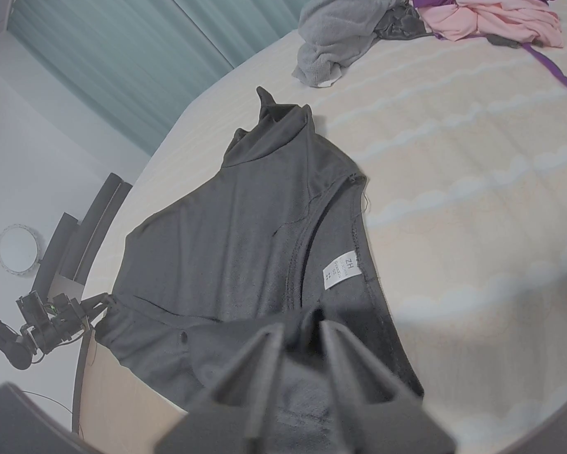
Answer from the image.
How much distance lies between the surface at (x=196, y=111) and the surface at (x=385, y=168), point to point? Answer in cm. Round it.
105 centimetres.
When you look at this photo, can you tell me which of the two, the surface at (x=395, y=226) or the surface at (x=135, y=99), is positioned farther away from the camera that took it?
The surface at (x=135, y=99).
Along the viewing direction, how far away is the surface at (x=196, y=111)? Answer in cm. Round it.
93 centimetres.
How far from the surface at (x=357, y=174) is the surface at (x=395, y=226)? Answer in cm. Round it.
6 centimetres.
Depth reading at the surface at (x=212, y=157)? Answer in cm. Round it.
44 centimetres.
